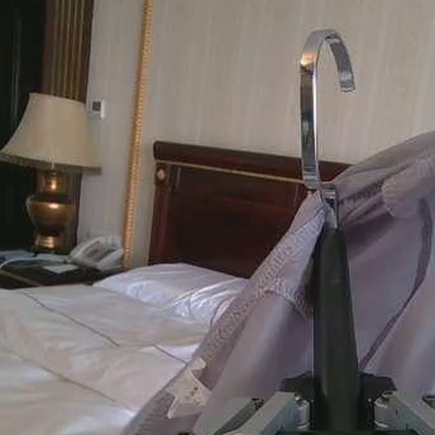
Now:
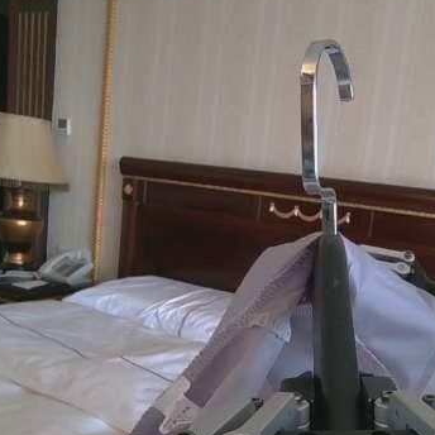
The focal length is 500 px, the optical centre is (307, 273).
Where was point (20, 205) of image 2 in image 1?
[53, 188]
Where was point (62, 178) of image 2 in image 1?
[95, 162]
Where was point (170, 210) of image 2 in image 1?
[203, 196]
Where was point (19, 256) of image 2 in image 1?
[50, 239]
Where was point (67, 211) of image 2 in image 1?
[99, 195]
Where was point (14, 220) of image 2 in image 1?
[46, 203]
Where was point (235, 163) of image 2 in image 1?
[272, 150]
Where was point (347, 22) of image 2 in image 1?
[394, 2]
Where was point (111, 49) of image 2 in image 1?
[148, 31]
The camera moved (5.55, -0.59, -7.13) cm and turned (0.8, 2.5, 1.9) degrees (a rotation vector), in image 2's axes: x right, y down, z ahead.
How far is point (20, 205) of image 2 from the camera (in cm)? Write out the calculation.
In image 1: (53, 188)
Lens distortion: small
With the camera's turn undone = (53, 188) rotated by (-0.8, -2.5, -1.9) degrees = (23, 202)
Parallax in x = 23 − 20 = 3 px, too small to triangulate
Depth ≈ 240.4 cm
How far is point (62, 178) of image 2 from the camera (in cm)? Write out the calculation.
In image 1: (95, 162)
Lens distortion: small
With the camera's turn undone = (95, 162) rotated by (-0.8, -2.5, -1.9) degrees = (66, 175)
Parallax in x = 66 − 62 = 4 px, too small to triangulate
Depth ≈ 244.0 cm
